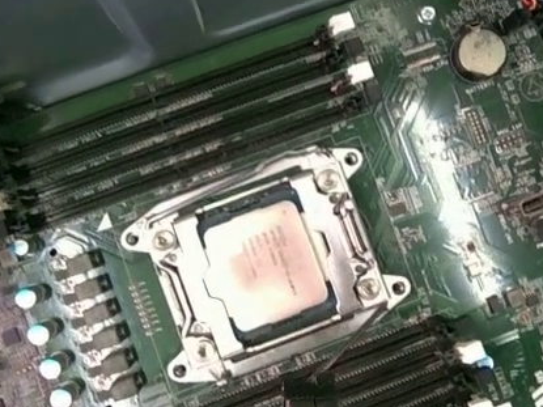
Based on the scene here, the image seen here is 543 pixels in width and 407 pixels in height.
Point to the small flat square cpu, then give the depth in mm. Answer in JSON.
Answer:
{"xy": [261, 266], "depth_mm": 203}

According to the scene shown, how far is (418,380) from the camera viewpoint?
20.5cm

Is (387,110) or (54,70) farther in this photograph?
(387,110)

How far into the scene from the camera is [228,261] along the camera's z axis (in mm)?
203

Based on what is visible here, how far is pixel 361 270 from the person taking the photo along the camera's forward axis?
0.21 metres

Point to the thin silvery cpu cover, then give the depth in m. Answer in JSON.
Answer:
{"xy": [264, 173], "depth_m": 0.209}

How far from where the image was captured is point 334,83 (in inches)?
8.21

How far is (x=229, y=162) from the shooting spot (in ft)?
0.69

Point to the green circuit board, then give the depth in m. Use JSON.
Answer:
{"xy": [493, 219], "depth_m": 0.213}

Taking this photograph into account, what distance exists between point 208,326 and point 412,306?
0.08 metres

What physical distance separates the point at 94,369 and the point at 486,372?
0.495ft

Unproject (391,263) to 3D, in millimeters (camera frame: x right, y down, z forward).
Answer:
(49, 25, 212)

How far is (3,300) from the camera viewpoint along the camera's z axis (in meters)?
0.21

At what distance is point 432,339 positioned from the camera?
20.7 centimetres

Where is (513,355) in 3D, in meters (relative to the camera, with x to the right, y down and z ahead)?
(0.100, 0.062, 0.211)

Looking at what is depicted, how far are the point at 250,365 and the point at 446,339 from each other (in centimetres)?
7.8

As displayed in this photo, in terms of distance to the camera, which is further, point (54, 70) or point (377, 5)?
point (377, 5)

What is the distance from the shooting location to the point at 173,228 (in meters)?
0.20

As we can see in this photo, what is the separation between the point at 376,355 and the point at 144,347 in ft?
0.30
